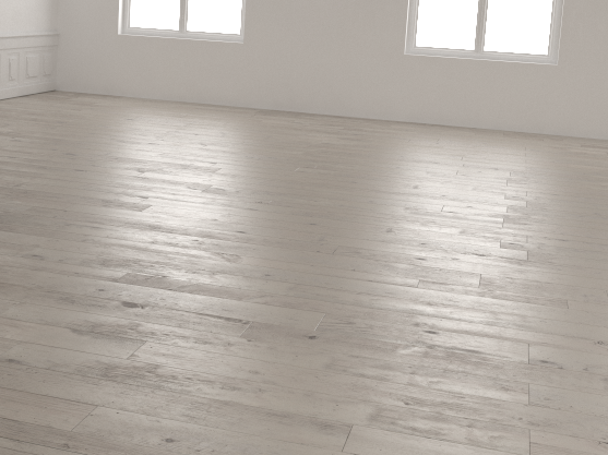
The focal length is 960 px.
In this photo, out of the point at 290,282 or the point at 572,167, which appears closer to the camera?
the point at 290,282

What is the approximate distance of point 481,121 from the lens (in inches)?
463

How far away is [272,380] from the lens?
12.4ft

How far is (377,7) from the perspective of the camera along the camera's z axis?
11.7 metres

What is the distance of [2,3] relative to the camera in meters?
11.2

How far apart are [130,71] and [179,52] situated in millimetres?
743

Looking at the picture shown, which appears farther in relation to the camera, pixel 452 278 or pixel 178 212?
pixel 178 212

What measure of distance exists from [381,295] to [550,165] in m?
4.90

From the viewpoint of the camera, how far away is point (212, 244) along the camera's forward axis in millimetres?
5642

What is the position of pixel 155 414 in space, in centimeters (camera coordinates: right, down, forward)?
(-52, 64, 341)

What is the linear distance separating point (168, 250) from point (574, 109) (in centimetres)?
736

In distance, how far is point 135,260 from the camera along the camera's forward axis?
522 cm

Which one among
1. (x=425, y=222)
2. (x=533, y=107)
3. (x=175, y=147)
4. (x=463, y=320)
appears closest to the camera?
(x=463, y=320)

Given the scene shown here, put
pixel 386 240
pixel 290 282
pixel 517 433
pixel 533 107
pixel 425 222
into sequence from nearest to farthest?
pixel 517 433
pixel 290 282
pixel 386 240
pixel 425 222
pixel 533 107

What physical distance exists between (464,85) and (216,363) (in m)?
8.44

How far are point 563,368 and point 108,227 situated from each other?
2871 mm

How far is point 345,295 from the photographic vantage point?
4907 mm

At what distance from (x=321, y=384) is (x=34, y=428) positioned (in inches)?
43.7

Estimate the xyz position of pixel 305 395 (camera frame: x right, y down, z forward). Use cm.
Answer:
(0, 62, 368)

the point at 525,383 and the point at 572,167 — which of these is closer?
the point at 525,383

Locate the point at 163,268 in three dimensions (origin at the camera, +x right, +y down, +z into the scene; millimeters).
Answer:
(-743, 218, 5098)

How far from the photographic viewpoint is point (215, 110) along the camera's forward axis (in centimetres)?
1179

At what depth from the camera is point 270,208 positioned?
667cm
